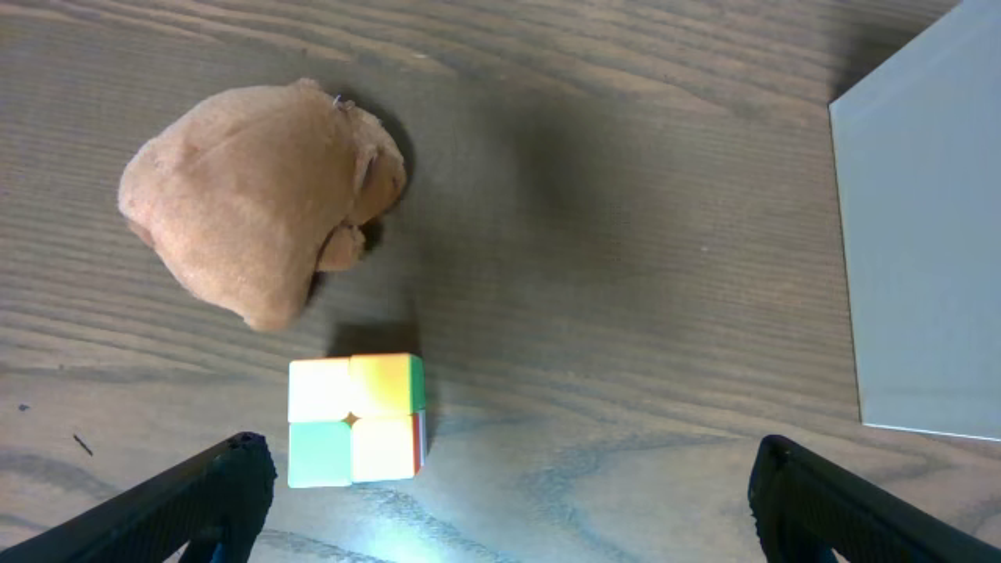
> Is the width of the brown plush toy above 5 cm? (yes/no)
Yes.
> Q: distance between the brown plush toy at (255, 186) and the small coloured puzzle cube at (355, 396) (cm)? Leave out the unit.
8.8
